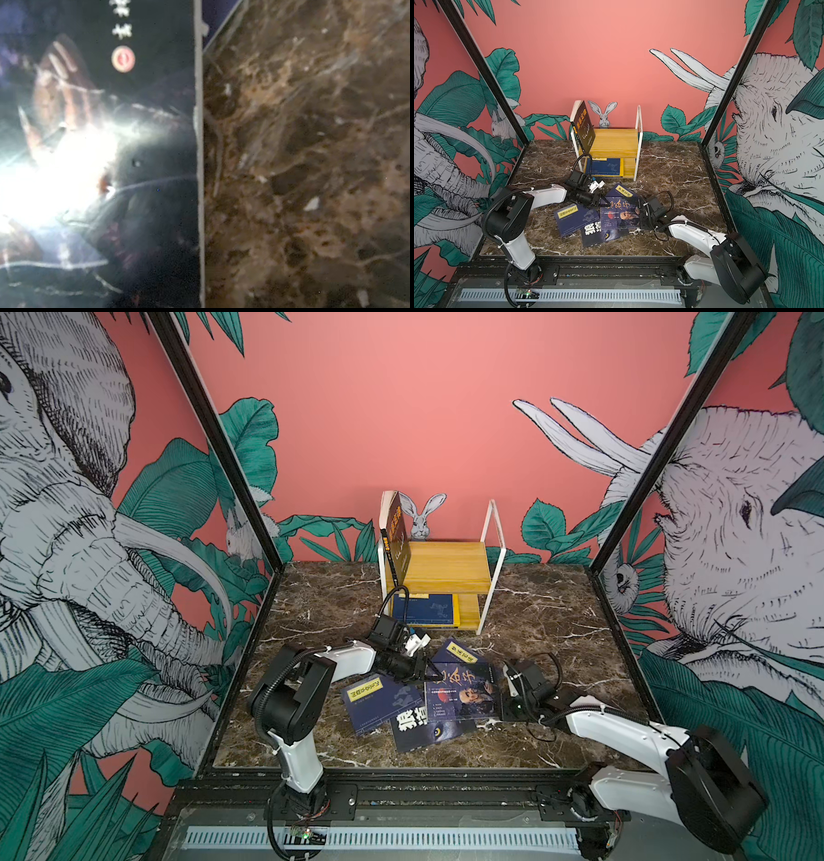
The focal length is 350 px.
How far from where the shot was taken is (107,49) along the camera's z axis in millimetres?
78

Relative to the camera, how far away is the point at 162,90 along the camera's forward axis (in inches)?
3.17

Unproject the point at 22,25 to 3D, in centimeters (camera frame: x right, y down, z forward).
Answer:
(-4.2, -2.8, 7.6)

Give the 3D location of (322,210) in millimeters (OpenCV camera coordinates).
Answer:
(32, 14, 100)

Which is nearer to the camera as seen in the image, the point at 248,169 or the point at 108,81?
the point at 108,81

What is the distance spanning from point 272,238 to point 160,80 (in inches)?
2.10

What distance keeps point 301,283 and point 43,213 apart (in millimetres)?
74

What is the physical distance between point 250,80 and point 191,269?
1.99 inches

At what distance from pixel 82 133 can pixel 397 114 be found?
8.1cm

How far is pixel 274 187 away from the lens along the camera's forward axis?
10.1 cm

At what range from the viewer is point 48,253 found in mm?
91

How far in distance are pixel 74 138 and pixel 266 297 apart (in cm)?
6.9

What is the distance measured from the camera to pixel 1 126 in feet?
0.268

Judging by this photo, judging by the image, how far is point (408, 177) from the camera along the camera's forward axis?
96 millimetres

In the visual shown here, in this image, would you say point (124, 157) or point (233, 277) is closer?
point (124, 157)

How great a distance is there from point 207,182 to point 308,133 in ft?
0.102

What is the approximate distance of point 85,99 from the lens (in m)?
0.081

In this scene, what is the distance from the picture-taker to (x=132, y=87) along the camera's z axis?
80 mm

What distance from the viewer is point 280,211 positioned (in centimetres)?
10.2

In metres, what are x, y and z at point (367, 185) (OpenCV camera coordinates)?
(0.043, 0.008, 0.097)
